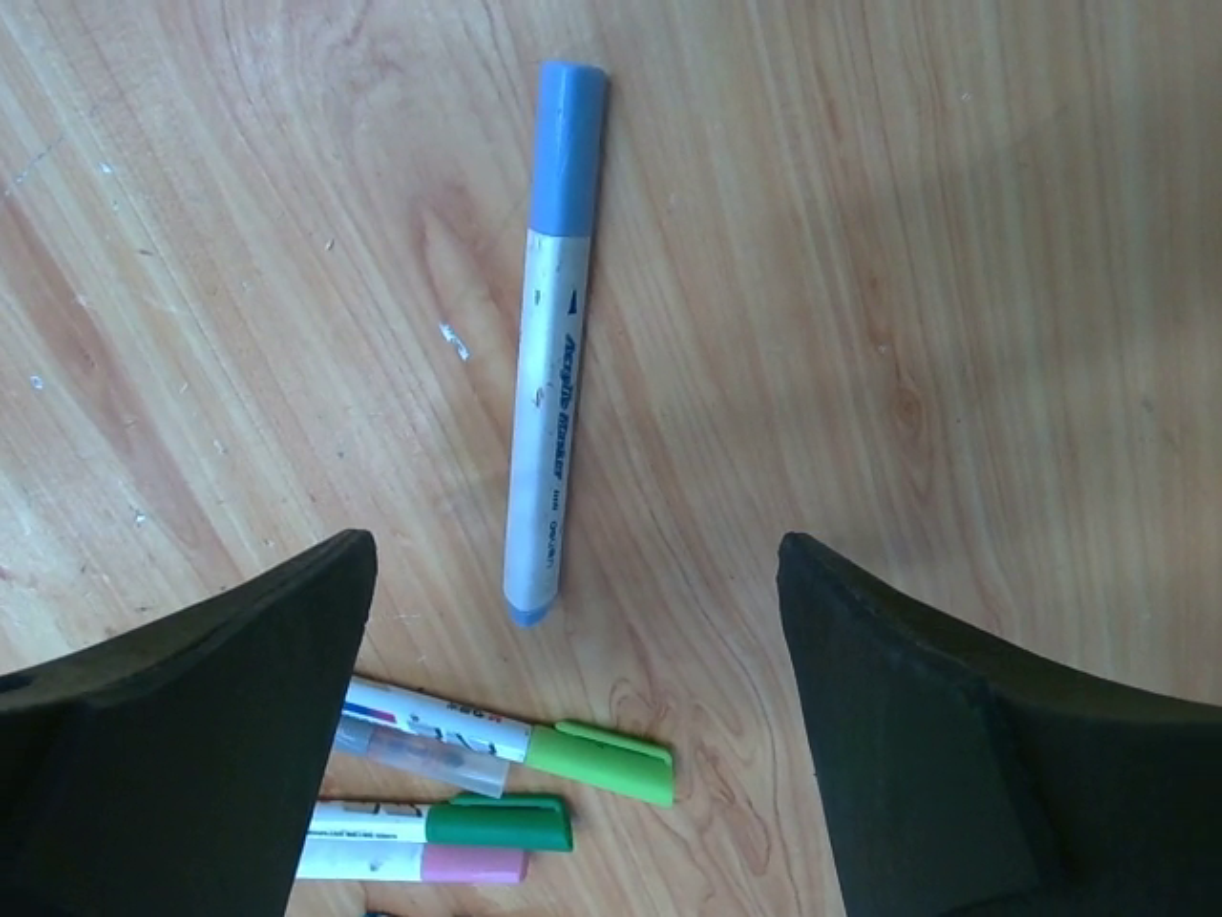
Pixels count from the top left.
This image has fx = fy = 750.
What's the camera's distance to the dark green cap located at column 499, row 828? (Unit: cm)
20.9 cm
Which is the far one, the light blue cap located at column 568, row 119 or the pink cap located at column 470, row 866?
The pink cap
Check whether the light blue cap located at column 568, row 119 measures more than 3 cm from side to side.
No
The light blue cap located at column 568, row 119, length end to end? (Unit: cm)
3.0 cm
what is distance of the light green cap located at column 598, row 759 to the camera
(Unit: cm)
19.8 cm
